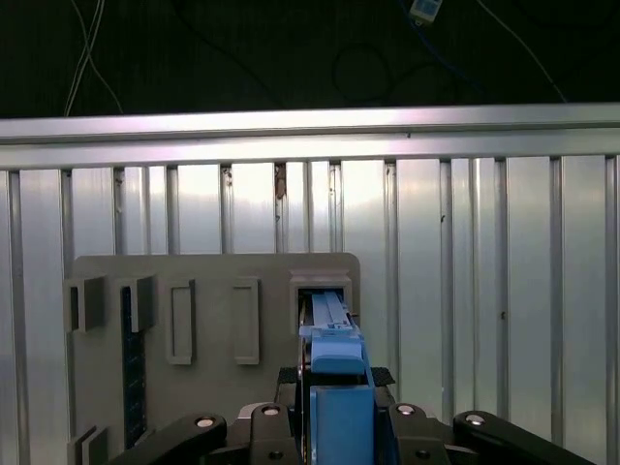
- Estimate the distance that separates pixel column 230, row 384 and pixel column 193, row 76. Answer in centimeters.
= 106.6
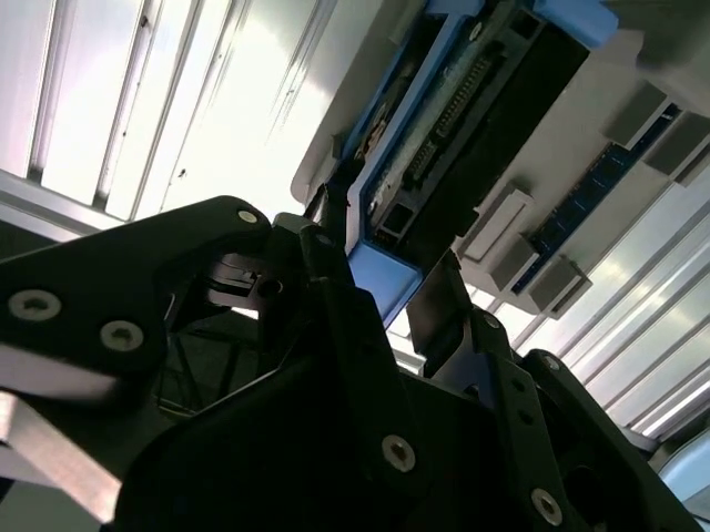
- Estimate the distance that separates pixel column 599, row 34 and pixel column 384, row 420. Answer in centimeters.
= 8.9
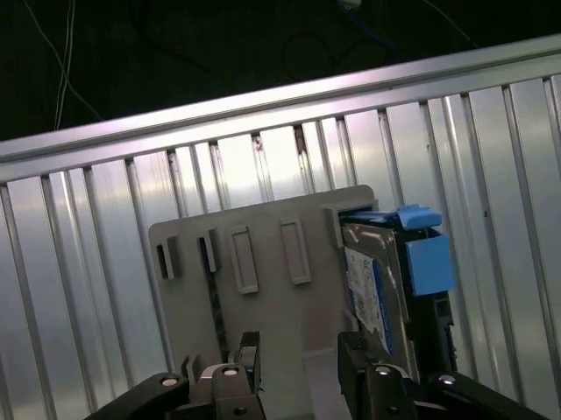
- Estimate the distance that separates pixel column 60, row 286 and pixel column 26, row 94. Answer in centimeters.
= 115.5
